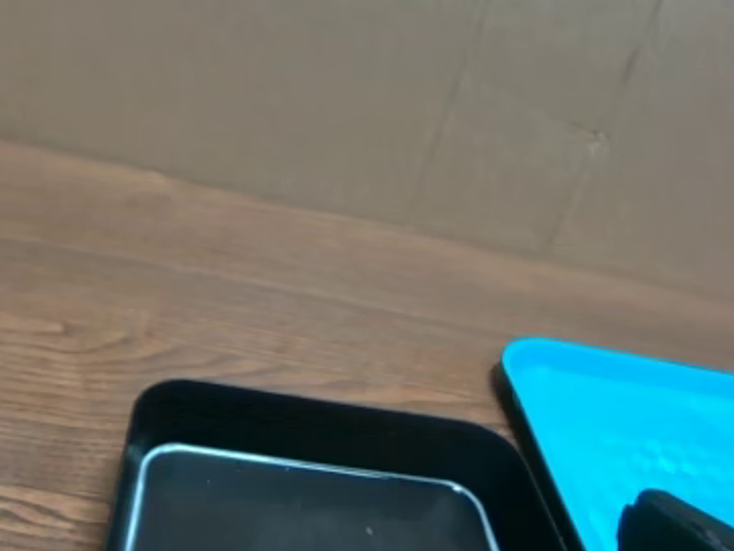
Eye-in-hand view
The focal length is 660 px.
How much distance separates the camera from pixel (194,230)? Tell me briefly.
Roughly 507 mm from the viewpoint.
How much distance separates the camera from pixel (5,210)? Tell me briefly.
Roughly 449 mm from the viewpoint.
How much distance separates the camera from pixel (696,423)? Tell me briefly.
Roughly 478 mm from the viewpoint.
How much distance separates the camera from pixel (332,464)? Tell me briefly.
Roughly 333 mm from the viewpoint.
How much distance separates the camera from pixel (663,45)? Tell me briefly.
Roughly 590 mm from the viewpoint.
